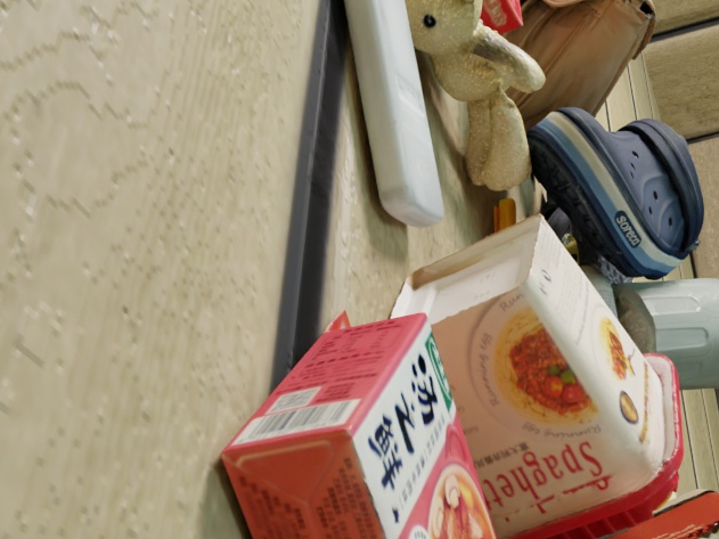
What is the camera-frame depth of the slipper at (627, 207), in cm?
94.1
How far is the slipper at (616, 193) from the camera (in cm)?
74.7
